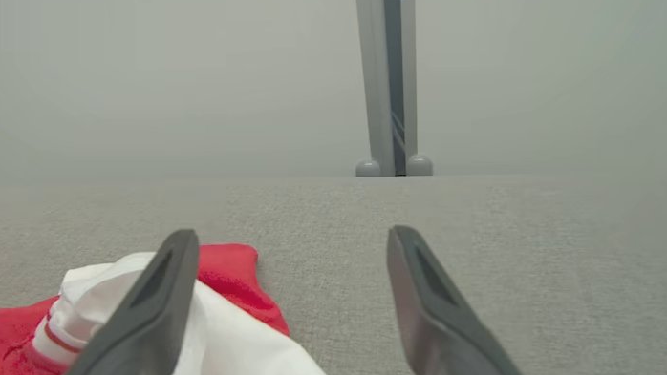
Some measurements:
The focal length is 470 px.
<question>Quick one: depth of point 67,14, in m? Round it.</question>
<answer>Depth: 0.66 m.</answer>
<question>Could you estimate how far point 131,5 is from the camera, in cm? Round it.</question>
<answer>It's 65 cm away.</answer>
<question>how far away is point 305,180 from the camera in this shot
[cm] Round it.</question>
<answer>Approximately 45 cm.</answer>
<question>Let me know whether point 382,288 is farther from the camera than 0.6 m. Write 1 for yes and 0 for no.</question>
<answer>0</answer>
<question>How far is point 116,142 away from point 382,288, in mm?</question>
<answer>Close to 632 mm.</answer>
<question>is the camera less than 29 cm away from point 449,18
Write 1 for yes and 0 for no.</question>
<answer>0</answer>
